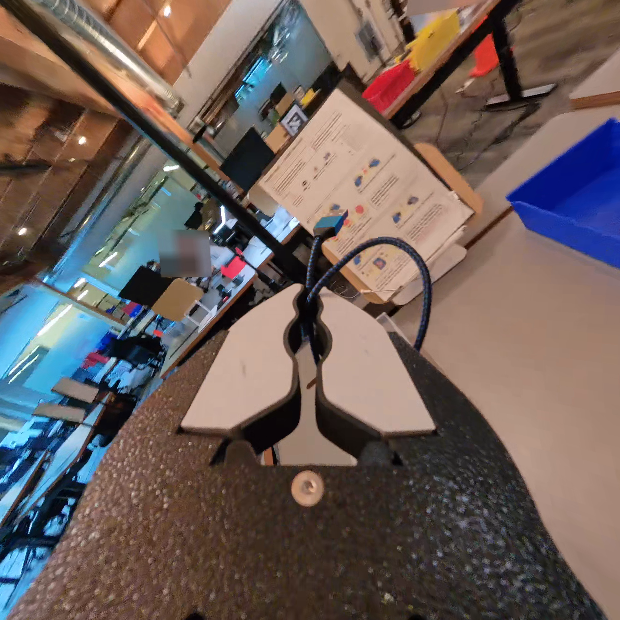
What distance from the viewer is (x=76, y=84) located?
2810 mm

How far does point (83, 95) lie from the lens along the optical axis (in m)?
2.945

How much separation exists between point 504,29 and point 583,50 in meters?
0.671

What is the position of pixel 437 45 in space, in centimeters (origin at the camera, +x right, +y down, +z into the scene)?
(74.0, -154.1, 151.5)

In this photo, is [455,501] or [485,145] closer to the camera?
[455,501]

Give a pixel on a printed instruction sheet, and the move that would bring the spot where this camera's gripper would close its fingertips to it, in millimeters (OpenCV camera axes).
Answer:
(361, 201), offset (125, -251, 480)

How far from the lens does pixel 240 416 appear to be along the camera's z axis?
0.066 metres

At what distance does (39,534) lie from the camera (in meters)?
3.101

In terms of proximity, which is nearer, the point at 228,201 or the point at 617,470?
the point at 617,470

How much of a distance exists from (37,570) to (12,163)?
5045mm

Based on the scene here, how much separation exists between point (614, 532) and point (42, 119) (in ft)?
20.758

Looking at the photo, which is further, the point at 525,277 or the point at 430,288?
the point at 525,277

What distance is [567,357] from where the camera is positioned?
0.428 m

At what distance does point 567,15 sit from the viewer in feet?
7.330

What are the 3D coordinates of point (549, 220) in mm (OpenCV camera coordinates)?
(459, -172, 498)

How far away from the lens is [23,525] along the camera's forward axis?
3011mm

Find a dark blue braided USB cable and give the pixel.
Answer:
(425, 288)

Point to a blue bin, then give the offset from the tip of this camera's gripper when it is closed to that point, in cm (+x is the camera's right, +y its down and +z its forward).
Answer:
(574, 195), offset (58.2, -24.1, 42.9)

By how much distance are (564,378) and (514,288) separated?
0.207 meters

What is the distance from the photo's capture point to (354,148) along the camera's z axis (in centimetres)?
61.4
